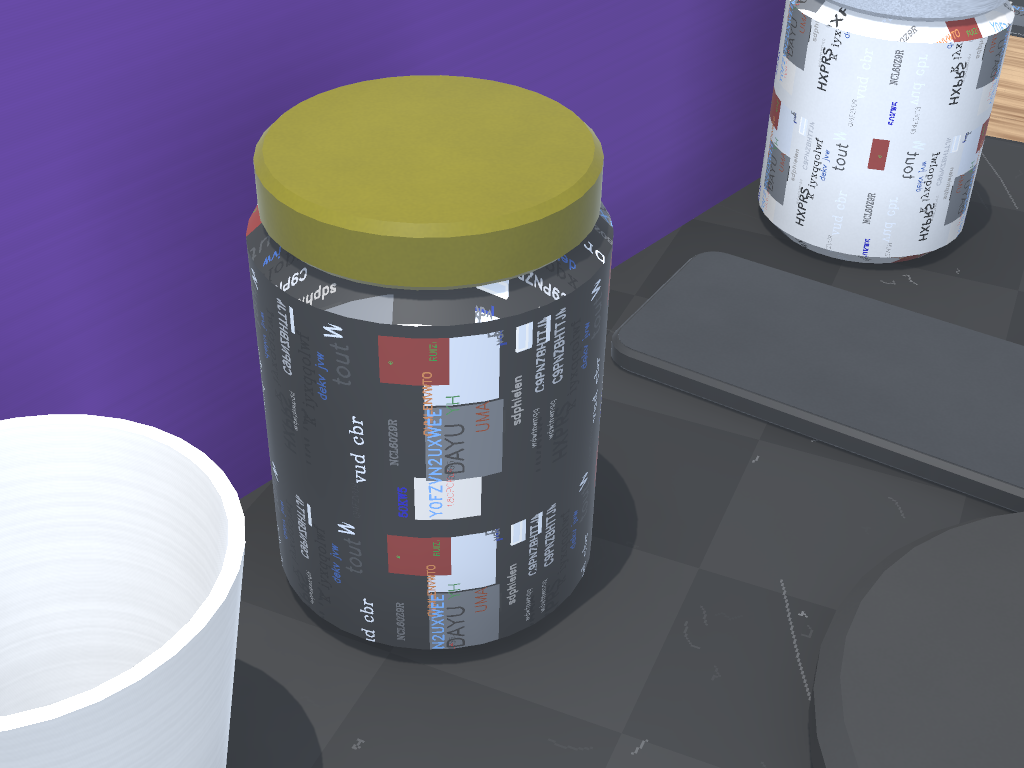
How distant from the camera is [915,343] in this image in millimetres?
425

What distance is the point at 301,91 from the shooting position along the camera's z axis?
0.329 m

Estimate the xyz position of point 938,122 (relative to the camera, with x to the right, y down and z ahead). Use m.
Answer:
(0.138, -0.085, 0.444)

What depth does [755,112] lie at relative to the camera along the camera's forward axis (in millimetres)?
507

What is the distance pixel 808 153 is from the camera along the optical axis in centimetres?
46.3

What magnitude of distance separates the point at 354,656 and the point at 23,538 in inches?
3.32

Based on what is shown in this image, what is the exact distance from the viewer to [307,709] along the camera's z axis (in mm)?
314

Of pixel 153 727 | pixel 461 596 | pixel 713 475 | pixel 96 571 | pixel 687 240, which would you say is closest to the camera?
pixel 153 727

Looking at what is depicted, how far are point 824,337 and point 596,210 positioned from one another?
16.3cm

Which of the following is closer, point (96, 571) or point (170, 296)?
point (96, 571)

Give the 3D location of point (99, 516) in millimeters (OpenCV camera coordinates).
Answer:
(-85, 27, 281)

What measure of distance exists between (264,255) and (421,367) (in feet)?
0.138

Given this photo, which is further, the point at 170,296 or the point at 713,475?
the point at 713,475

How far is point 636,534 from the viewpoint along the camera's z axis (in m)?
0.364

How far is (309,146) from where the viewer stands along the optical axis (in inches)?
11.24

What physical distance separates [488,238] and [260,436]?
0.130 m

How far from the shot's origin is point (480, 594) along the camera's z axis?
31.3cm

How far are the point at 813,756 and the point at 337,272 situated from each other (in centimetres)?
14.6

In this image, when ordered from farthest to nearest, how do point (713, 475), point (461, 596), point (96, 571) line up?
1. point (713, 475)
2. point (461, 596)
3. point (96, 571)

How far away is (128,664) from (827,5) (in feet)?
0.971

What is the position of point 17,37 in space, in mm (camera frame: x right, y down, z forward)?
(-96, -67, 266)

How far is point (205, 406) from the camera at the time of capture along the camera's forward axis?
34.7cm

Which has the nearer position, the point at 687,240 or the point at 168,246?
the point at 168,246
